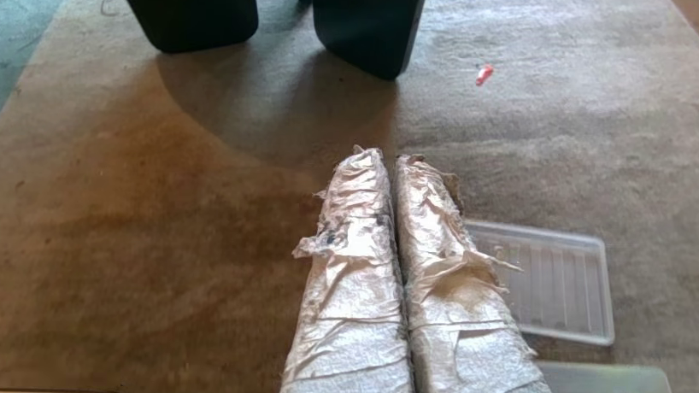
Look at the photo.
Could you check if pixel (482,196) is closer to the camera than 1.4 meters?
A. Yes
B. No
A
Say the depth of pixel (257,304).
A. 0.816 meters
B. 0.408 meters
A
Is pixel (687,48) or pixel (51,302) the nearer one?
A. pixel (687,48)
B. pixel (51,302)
B
